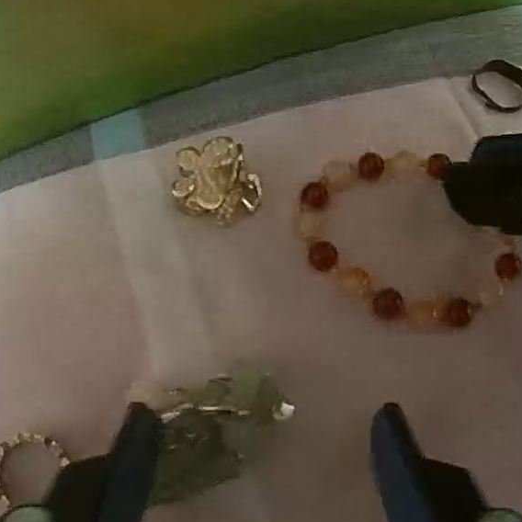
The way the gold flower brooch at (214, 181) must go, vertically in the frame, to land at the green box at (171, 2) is up.
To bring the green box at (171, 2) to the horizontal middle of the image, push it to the right.
